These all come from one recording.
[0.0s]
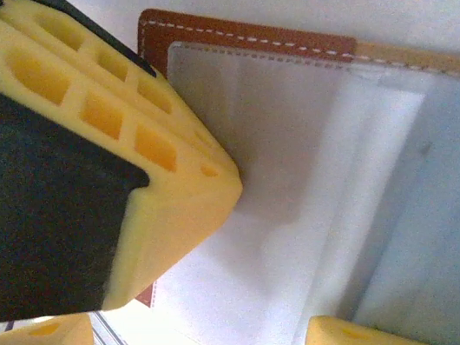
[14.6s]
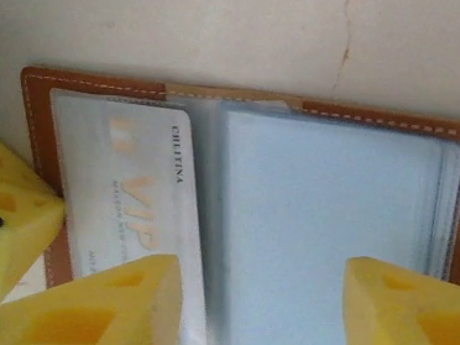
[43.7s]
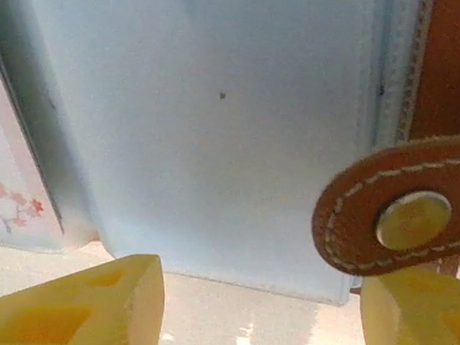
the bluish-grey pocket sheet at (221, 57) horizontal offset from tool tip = Left by 0.7 centimetres
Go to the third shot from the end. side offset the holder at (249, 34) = Right by 1.1 centimetres
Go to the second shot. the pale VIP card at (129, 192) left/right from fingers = Left by 4.3 centimetres
